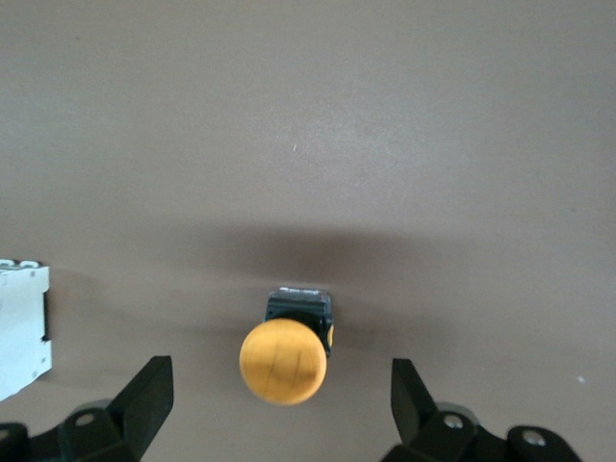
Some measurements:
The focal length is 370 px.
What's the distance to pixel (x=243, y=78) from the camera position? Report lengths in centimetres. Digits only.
22.7

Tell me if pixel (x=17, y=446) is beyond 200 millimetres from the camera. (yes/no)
No.

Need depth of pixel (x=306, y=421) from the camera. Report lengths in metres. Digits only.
0.250

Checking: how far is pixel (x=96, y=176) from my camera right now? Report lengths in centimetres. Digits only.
24.1

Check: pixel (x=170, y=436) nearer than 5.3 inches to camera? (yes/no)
No.

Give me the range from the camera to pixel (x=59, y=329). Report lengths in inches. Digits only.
10.1

